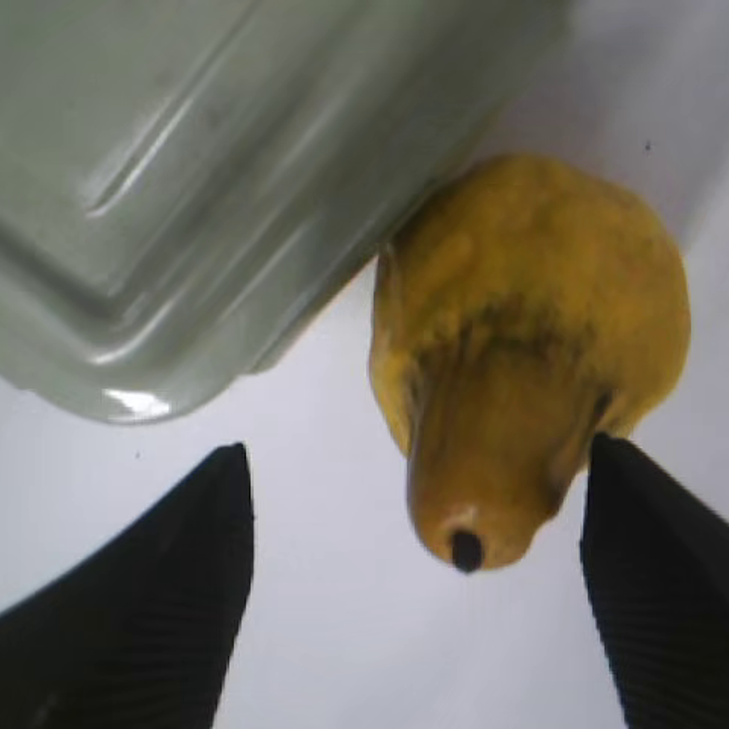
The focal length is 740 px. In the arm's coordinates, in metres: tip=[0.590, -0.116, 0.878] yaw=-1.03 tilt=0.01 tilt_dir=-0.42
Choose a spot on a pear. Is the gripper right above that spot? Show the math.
Pear: pixel (530, 350)
Where the gripper would land: (420, 493)
Error right in the picture ≈ 0.019 m
Error up in the picture ≈ 0.019 m
Picture right, in the arm's axes = (cos(yaw), sin(yaw)) = (cos(-1.03), sin(-1.03)) = (0.515, -0.857)
Picture up, in the arm's axes = (-sin(yaw), cos(yaw)) = (0.857, 0.515)
Move = error right * picture right + error up * picture up = 0.019 * (0.515, -0.857) + 0.019 * (0.857, 0.515) = (0.026, -0.006) m
New position = tip + move = (0.590, -0.116) + (0.026, -0.006) = (0.616, -0.122) m
Distance to move = sqrt(0.026^2 + (-0.006)^2) = 0.027 m
Lined up (within 0.02 m)? 0.027 >= 0.02, so no
